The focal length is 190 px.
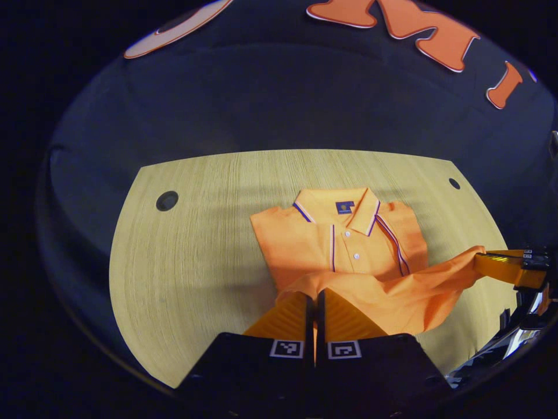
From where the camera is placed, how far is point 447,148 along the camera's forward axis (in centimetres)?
42.8

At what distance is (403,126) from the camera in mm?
368

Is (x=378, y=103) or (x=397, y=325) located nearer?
(x=397, y=325)

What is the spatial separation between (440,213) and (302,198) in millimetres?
384

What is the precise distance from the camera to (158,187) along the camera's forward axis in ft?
1.30

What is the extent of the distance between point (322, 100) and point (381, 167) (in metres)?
0.29

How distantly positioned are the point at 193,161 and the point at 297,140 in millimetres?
286

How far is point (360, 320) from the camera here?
8.5 centimetres

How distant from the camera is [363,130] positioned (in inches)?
15.87

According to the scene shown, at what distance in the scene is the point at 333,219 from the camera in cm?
34.9

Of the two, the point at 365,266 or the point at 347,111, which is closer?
the point at 365,266

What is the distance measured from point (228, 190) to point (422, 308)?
0.45 m

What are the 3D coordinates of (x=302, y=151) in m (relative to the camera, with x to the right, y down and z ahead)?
(0.060, -0.181, 0.487)

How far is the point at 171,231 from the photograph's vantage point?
32.6cm

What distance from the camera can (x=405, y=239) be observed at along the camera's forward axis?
0.30m

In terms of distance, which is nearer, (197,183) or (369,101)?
(369,101)

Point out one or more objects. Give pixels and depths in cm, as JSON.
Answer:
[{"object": "pale wooden table", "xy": [192, 262], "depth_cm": 28.9}, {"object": "orange shirt", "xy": [343, 245], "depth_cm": 31.5}]

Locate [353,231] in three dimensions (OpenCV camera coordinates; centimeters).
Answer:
(14.1, 4.8, 33.1)
